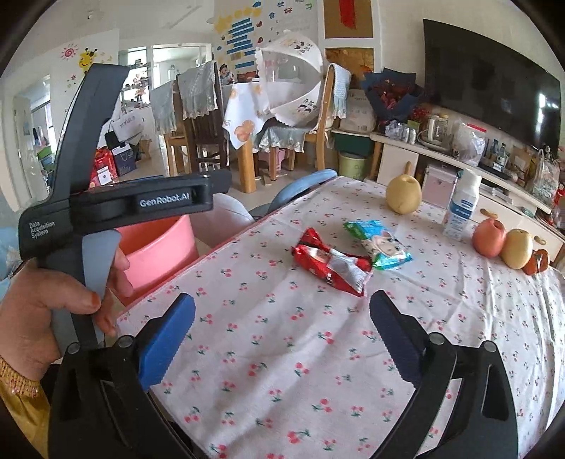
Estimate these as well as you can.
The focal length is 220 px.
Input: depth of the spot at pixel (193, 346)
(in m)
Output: 0.187
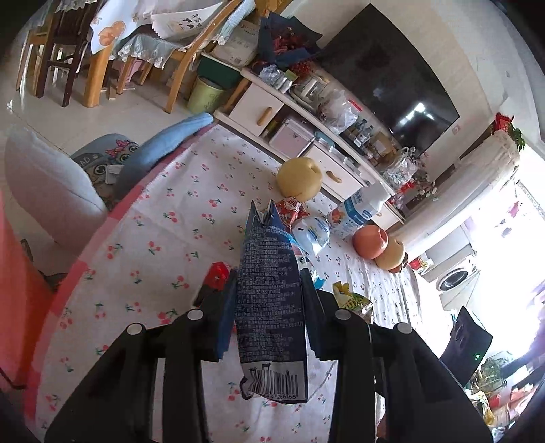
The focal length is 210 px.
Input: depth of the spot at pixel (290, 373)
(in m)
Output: 0.079
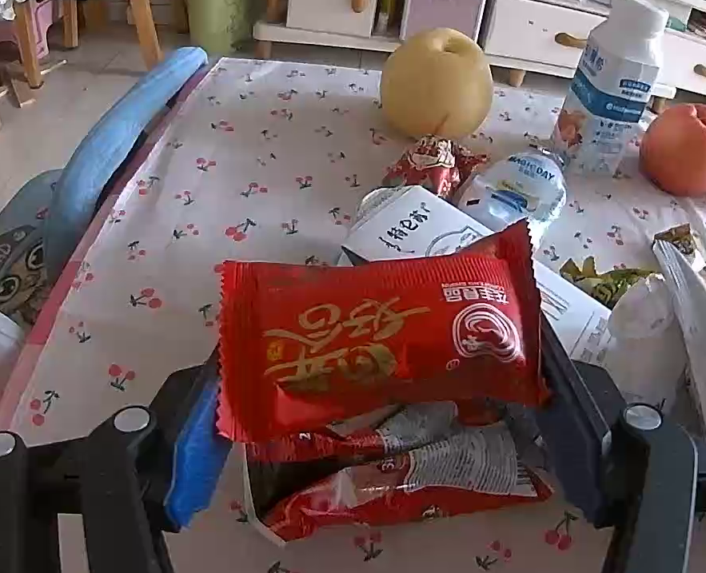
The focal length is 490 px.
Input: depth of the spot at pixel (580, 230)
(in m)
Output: 0.288
